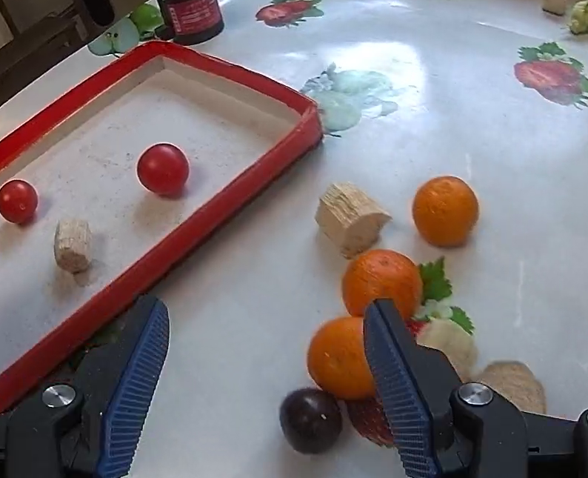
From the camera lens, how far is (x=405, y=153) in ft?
0.90

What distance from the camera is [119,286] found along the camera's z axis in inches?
8.47

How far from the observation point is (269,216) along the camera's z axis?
0.26 metres

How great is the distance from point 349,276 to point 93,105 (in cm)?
28.5

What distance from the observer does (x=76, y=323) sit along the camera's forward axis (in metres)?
0.20

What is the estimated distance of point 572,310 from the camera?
7.65 inches

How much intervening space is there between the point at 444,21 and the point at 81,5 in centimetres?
189.9

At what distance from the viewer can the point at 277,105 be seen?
30.3cm

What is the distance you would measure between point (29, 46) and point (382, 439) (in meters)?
1.64

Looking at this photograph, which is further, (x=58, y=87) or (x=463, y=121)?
(x=58, y=87)

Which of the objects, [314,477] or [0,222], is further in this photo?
[0,222]

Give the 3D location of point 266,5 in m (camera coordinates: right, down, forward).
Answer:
(-0.027, -0.250, 0.444)

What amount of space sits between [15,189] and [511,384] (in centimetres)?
31.6

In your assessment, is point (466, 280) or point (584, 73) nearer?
point (466, 280)

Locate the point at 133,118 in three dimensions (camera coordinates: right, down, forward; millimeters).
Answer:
(-131, -97, 346)

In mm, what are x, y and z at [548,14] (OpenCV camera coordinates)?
(256, -211, 358)

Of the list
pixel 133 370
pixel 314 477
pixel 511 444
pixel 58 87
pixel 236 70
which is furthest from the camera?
pixel 58 87

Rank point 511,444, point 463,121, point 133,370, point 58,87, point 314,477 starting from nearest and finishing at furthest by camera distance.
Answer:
1. point 511,444
2. point 133,370
3. point 314,477
4. point 463,121
5. point 58,87

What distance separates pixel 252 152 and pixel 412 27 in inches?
7.96

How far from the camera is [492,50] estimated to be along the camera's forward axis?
1.081 feet

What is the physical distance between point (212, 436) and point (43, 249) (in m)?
0.17

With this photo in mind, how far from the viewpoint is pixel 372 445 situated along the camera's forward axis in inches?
7.00

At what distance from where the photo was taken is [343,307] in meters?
0.22
